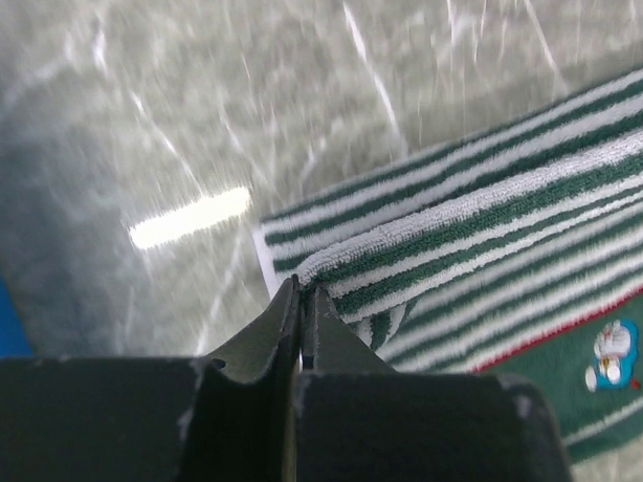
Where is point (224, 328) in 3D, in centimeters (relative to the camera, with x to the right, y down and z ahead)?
(-5.8, 5.3, 24.7)

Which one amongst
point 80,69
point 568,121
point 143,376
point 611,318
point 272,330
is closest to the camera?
point 143,376

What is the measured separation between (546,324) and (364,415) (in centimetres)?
27.3

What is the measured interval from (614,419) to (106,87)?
38.0cm

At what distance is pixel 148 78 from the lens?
0.228 m

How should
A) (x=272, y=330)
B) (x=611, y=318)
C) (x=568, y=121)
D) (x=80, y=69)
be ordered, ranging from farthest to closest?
(x=611, y=318)
(x=568, y=121)
(x=80, y=69)
(x=272, y=330)

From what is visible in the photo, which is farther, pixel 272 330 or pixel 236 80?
pixel 236 80

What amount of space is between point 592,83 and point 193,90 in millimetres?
249

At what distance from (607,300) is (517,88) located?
150mm

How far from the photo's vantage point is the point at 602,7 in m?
0.255

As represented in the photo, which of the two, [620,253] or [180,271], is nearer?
[180,271]

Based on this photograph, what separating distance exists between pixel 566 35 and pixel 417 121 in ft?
0.365

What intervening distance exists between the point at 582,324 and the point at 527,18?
19.8 cm

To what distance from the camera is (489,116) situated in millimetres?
253

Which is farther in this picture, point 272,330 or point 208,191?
point 208,191

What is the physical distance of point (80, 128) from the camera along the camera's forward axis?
0.743ft

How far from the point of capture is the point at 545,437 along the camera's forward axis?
0.031 m

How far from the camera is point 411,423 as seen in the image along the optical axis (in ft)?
0.101

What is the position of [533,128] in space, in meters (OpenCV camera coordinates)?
(0.129, -0.068, 0.246)

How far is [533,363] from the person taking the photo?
0.864 ft

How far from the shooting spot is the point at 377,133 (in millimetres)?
246

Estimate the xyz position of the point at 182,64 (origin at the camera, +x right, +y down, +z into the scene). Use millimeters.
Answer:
(-78, -99, 230)

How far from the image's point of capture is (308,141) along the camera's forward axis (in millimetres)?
242
